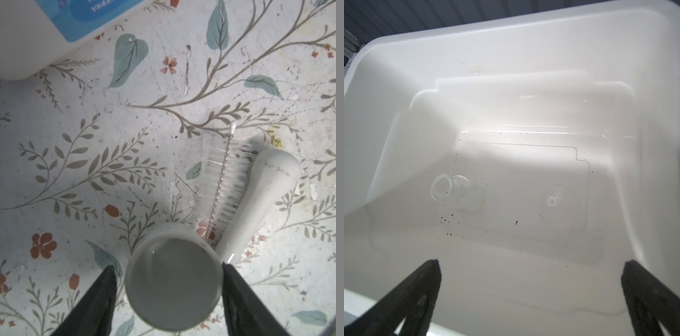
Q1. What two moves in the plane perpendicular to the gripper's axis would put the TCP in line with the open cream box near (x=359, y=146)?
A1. Correction is 7.8 in to the left and 0.2 in up.

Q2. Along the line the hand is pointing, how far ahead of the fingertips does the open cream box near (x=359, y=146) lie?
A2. Approx. 5.7 in.

